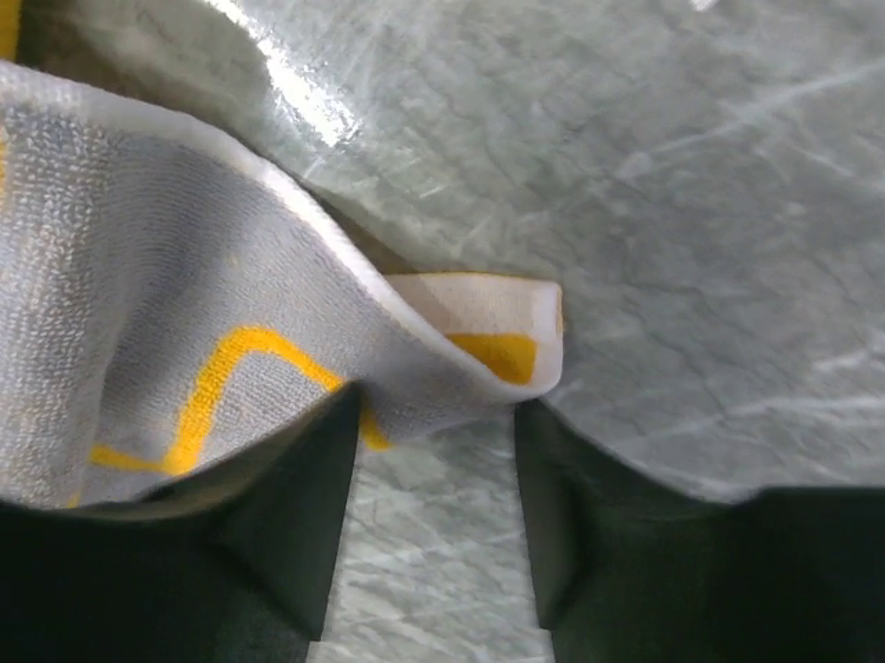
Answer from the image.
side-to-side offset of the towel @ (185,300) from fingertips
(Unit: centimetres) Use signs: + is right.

-6.1

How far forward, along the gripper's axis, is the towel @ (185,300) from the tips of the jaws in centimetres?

0.9

